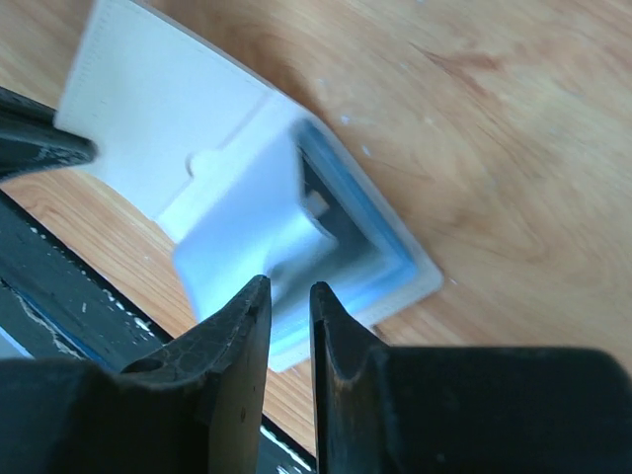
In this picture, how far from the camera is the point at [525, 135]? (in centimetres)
13.7 centimetres
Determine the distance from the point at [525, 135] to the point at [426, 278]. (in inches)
2.5 inches
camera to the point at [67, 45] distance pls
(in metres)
0.202 metres
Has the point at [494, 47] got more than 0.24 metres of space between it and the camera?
no
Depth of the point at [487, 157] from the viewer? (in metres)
0.144 metres
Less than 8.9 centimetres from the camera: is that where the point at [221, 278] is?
no
